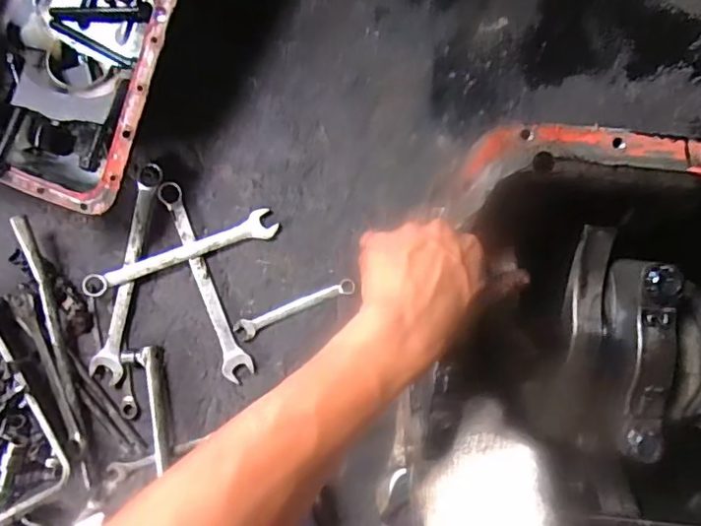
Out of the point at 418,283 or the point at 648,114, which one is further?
the point at 648,114

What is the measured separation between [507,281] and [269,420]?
219 mm

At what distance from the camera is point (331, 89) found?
0.996 meters

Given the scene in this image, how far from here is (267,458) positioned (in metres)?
0.264

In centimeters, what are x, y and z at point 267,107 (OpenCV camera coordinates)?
(-15.0, -27.9, 99.3)

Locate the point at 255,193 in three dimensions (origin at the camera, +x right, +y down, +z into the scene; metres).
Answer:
(-0.172, -0.126, 1.000)

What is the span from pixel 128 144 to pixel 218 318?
0.343 m

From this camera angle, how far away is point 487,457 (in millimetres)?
355

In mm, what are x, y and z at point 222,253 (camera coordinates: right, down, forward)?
(-236, -17, 1012)

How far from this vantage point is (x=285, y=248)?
1.004m

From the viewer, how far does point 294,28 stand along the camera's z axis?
3.235ft

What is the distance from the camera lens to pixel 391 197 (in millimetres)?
1019

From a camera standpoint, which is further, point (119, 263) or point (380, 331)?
point (119, 263)

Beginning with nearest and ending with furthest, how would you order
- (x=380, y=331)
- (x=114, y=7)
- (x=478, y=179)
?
(x=380, y=331) → (x=478, y=179) → (x=114, y=7)

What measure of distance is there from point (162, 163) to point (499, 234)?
2.371 feet

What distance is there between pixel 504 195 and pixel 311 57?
666mm

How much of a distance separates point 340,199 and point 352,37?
29.0 centimetres

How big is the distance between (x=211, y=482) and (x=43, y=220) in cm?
94.5

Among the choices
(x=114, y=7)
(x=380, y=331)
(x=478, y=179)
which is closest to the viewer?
(x=380, y=331)

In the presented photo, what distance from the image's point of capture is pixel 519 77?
3.114 feet

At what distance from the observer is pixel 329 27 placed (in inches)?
39.00

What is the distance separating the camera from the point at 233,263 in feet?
3.322

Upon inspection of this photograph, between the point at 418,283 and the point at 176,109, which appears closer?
the point at 418,283
